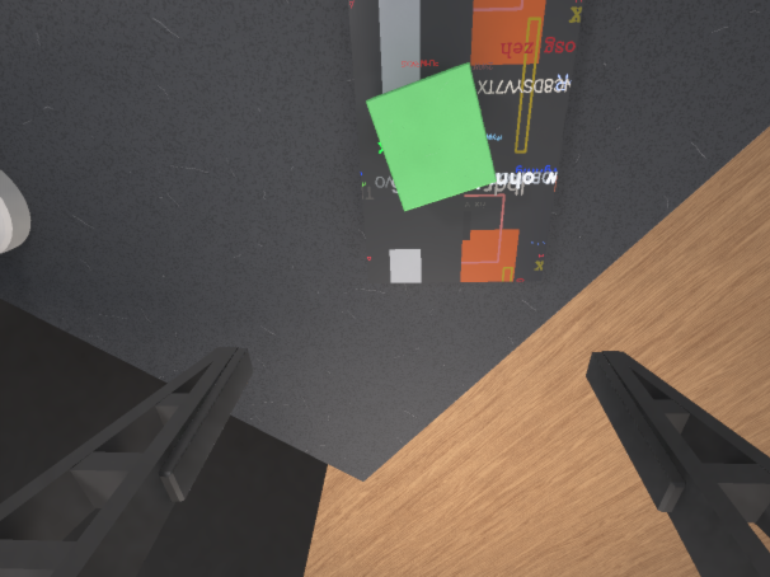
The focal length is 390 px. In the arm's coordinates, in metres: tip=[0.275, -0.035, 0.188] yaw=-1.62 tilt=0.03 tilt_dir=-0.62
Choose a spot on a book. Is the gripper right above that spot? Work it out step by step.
Book: pixel (515, 98)
Going straight down, the gripper lands at: (413, 190)
Gap right in the image ≈ 0.068 m
Gap up in the image ≈ 0.045 m
Image right, in the arm's axes = (cos(yaw), sin(yaw)) = (cos(-1.62), sin(-1.62)) = (-0.049, -0.999)
Image up, in the arm's axes = (-sin(yaw), cos(yaw)) = (0.999, -0.049)
Move = gap right × image right + gap up × image up = 0.068 × (-0.049, -0.999) + 0.045 × (0.999, -0.049) = (0.042, -0.070) m
Goal = tip + move = (0.275, -0.035) + (0.042, -0.070) = (0.317, -0.105) m
Distance to move = √(0.042² + (-0.070)²) = 0.082 m
Lined up (within 0.02 m)? 0.082 ≥ 0.02, so no
